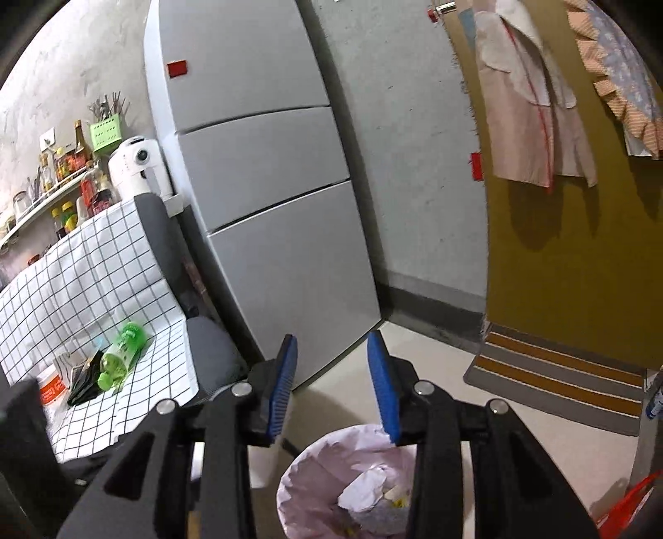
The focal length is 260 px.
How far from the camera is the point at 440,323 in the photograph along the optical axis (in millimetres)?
931

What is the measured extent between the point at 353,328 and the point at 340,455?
59.4 cm

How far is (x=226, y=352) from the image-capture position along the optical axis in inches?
14.52

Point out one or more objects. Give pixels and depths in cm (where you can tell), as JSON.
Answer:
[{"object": "checked cloth", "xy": [83, 282]}, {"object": "grey fridge", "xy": [265, 199], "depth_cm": 64.1}, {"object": "striped mat", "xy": [560, 373]}, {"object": "green bottle", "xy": [122, 353], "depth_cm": 37.5}, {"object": "crumpled white paper", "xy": [361, 494], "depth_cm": 39.1}]

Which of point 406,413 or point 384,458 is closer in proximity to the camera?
point 406,413

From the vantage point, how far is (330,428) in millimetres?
683

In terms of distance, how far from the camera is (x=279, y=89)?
57.7cm

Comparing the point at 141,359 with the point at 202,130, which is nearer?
the point at 141,359

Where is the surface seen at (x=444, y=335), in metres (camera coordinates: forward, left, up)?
(0.905, -0.440, -0.213)

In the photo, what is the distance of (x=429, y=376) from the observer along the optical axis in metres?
0.757

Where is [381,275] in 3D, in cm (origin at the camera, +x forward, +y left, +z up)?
(106.5, -21.4, 2.1)

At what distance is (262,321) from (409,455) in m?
0.520

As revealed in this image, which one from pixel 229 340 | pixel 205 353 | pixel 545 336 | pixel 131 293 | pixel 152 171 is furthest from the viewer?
pixel 152 171

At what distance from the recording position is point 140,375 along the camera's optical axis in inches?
14.18

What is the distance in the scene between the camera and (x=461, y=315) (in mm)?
834

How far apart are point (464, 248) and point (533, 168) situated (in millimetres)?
381

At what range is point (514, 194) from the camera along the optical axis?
49.0 cm

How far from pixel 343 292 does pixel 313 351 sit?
226mm
